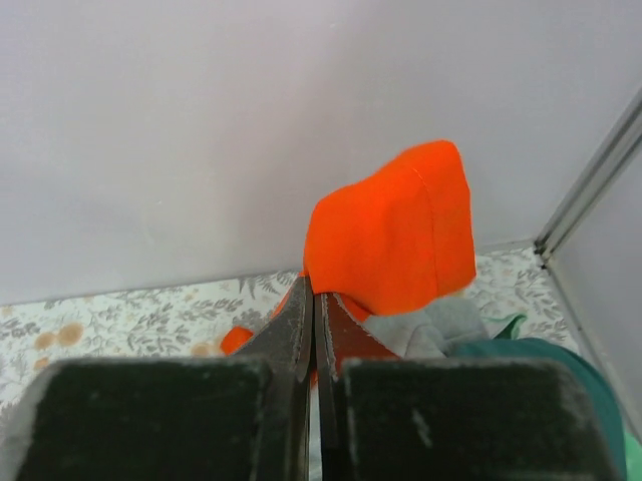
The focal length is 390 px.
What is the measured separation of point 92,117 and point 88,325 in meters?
0.383

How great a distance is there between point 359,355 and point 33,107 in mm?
436

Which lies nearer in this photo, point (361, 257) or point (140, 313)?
point (361, 257)

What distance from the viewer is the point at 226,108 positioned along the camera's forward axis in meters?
0.397

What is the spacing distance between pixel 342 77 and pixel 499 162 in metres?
0.251

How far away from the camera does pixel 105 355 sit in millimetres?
599

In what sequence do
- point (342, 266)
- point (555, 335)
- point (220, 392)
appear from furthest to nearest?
point (555, 335) > point (342, 266) > point (220, 392)

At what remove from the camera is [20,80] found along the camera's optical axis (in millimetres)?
350

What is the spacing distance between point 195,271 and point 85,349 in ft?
0.667

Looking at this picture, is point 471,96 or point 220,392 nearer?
point 220,392

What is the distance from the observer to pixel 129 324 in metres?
0.626

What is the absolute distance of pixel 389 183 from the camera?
13.8 centimetres

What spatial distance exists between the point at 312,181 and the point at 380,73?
162 millimetres

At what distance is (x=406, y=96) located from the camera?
1.340 feet

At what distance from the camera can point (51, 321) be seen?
0.640 meters

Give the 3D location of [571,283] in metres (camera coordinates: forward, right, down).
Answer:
(0.630, 0.408, 0.066)

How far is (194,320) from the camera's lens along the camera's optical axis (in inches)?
24.51

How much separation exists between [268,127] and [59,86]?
7.73 inches

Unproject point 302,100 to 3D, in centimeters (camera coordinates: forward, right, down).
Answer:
(40.0, -1.7, -14.4)

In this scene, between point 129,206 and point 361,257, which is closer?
point 361,257

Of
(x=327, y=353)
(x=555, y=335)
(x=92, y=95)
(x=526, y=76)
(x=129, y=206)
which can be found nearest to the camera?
(x=327, y=353)

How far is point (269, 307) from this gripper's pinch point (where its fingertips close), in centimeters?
49.1

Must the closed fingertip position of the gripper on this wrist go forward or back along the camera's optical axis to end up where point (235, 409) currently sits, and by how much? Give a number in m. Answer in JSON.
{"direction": "back", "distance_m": 0.117}

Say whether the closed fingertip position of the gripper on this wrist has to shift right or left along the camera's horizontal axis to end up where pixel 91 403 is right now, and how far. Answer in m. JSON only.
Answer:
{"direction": "left", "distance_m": 0.017}

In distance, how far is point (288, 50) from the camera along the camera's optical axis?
1.163 feet

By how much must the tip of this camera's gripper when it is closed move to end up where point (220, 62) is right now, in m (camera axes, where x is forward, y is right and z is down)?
(0.207, -0.088, -0.181)

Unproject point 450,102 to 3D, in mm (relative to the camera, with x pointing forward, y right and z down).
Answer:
(420, 141, -150)
